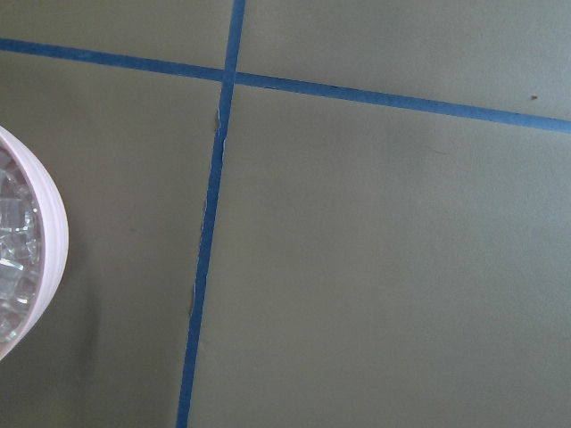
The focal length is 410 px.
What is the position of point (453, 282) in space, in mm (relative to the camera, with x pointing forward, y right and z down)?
(357, 144, 60)

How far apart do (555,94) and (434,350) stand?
244 millimetres

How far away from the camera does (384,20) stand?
34.6cm

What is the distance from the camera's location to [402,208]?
35.3cm

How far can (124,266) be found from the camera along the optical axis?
34.8 centimetres

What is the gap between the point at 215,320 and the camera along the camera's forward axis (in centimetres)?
35.2

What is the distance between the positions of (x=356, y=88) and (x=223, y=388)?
0.28 meters

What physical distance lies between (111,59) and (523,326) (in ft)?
1.38

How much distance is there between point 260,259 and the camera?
351mm

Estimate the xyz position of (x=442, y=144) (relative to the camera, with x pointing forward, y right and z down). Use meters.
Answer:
(0.352, 0.133, -0.059)

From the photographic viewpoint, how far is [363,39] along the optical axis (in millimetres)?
347

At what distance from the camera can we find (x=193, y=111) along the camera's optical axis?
1.133 ft

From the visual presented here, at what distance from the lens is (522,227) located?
356 millimetres

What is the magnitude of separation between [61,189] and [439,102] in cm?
32.7

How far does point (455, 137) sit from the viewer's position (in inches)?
13.85

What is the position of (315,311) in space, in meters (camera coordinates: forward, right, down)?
(0.354, 0.025, 0.085)

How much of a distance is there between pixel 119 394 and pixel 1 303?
12.6 centimetres

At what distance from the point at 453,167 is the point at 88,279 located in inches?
12.76
